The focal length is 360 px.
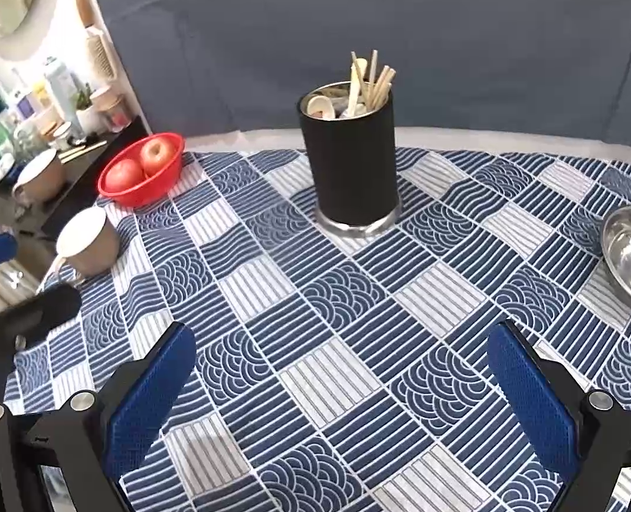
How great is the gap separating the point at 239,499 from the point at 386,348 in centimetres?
20.5

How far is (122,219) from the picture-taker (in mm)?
551

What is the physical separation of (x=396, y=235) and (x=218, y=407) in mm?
284

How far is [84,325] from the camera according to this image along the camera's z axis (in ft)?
1.421

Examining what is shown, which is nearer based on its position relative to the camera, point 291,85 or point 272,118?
point 291,85

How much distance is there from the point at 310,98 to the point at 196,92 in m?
0.346

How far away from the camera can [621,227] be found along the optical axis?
0.329 m

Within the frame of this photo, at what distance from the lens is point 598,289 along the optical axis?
319mm

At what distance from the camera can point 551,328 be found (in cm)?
31.1

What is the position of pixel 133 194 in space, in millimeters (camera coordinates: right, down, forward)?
(-298, -94, 532)

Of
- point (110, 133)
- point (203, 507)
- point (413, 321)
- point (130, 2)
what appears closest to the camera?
point (203, 507)

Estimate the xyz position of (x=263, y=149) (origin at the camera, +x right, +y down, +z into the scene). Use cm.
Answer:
(-9.5, -19.0, 62.8)

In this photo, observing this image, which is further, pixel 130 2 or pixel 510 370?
pixel 130 2

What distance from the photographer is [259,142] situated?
2.194ft

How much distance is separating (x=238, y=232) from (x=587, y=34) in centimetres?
58.4

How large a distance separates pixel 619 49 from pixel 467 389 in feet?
1.711

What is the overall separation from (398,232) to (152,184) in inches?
15.38

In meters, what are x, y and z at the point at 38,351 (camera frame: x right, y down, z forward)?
(-0.416, 0.153, 0.414)

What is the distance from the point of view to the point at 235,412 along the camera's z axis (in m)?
0.329

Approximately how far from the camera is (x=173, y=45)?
0.544 m

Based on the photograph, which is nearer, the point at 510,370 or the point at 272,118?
the point at 510,370

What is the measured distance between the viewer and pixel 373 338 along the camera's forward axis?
356mm

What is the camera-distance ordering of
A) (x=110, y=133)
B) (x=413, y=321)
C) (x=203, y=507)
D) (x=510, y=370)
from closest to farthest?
1. (x=510, y=370)
2. (x=203, y=507)
3. (x=413, y=321)
4. (x=110, y=133)
